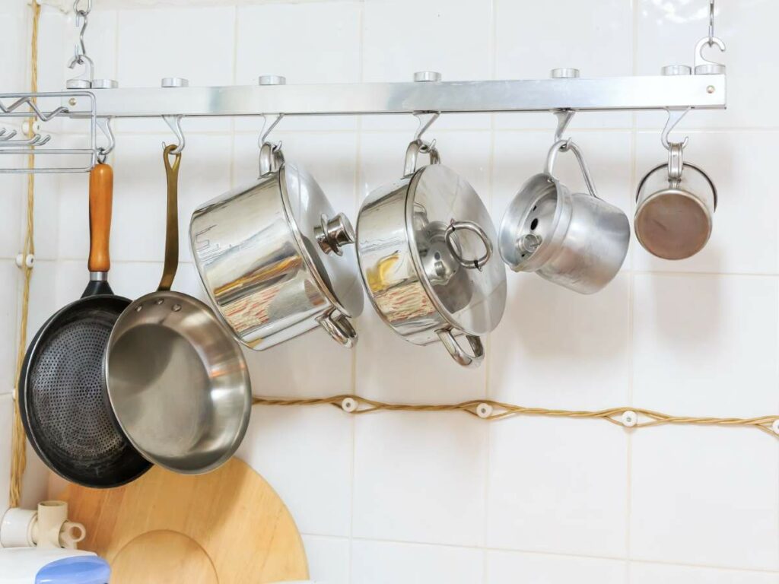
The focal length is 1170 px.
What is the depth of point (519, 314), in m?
1.33
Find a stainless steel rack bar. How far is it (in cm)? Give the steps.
Pixel: (413, 97)
Edges: (62, 102), (721, 93)
Span in pixels = sqrt((721 - 62)^2 + (102 - 93)^2) = 659 px
True span ≈ 69.7 cm
Depth = focal length * true span / span in pixels = 1170 * 69.7 / 659 = 123.7 cm
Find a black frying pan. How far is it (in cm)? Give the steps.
Pixel: (79, 371)
Edges: (72, 481), (96, 166)
Span in pixels = sqrt((96 - 72)^2 + (481 - 166)^2) = 316 px
True span ≈ 35.5 cm
Depth = focal length * true span / span in pixels = 1170 * 35.5 / 316 = 131.4 cm
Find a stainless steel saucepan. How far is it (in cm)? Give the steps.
Pixel: (177, 369)
Edges: (166, 148), (189, 473)
Span in pixels = sqrt((189 - 166)^2 + (473 - 148)^2) = 326 px
True span ≈ 36.9 cm
Depth = focal length * true span / span in pixels = 1170 * 36.9 / 326 = 132.4 cm
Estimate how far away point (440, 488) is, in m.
1.34
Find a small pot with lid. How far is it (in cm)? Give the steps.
Pixel: (431, 258)
Edges: (410, 144), (464, 365)
Span in pixels = sqrt((464 - 410)^2 + (365 - 144)^2) = 228 px
True span ≈ 23.2 cm
Depth = focal length * true span / span in pixels = 1170 * 23.2 / 228 = 119.1 cm
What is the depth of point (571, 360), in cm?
131.8
